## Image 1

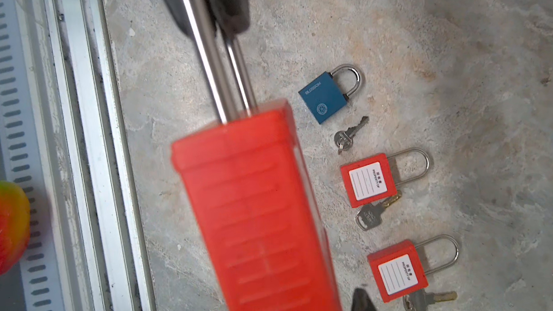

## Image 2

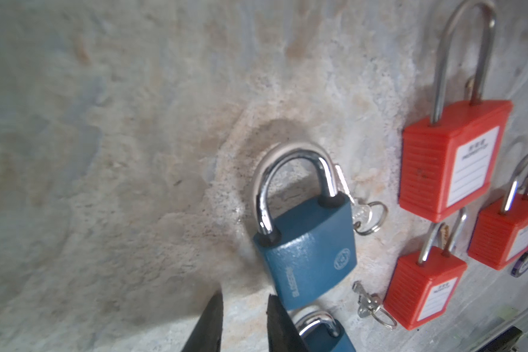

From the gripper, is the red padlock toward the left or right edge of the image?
right
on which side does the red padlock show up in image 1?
right
